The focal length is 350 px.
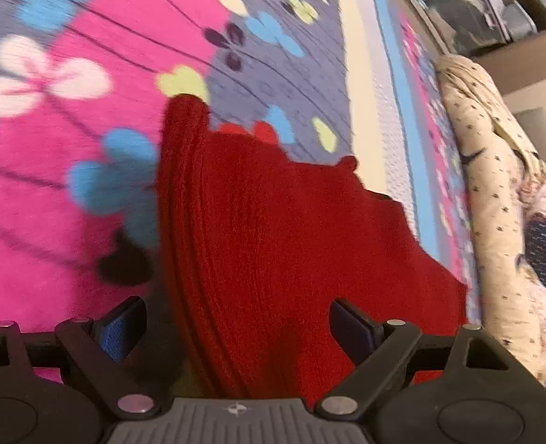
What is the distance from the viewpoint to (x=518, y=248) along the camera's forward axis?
897mm

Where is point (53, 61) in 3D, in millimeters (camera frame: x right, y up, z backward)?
(-127, 96, -158)

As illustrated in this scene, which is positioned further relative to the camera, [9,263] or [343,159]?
[343,159]

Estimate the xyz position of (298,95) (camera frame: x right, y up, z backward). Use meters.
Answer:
(0.029, 0.135, -0.354)

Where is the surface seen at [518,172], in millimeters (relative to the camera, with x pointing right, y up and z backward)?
(1012, 197, -1149)

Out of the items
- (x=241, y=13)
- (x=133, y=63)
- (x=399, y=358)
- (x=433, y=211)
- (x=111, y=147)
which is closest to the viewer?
(x=399, y=358)

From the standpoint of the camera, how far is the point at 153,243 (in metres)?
0.186

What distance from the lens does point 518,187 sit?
3.941ft

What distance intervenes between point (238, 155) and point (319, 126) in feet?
0.653

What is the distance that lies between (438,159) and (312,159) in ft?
2.106

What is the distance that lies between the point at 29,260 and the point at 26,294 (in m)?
0.017

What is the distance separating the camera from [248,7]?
33.8cm

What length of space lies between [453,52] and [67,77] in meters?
2.490

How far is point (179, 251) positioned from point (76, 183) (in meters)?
0.077

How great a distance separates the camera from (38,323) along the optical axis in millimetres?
126

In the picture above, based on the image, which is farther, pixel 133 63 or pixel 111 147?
pixel 133 63

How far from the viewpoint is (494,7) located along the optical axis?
5.155ft

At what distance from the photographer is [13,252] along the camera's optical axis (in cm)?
12.5

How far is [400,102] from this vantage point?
0.667 metres

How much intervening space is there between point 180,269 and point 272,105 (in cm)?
22.6

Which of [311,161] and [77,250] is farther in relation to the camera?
[311,161]

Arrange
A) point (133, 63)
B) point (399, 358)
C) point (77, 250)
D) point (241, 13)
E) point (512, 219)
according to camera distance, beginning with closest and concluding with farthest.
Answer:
point (399, 358) → point (77, 250) → point (133, 63) → point (241, 13) → point (512, 219)

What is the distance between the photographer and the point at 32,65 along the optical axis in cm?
14.7
